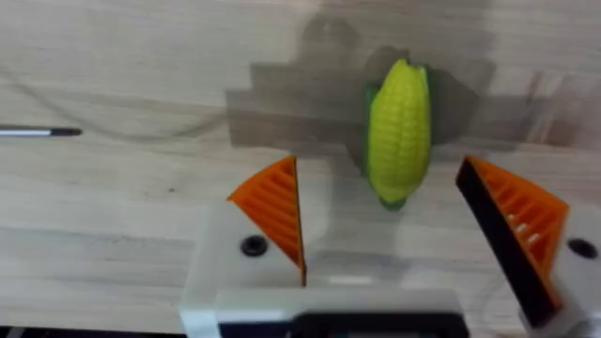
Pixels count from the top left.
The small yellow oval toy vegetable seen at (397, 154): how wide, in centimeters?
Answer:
3.0 cm
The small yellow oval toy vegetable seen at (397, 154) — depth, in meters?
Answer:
0.172 m
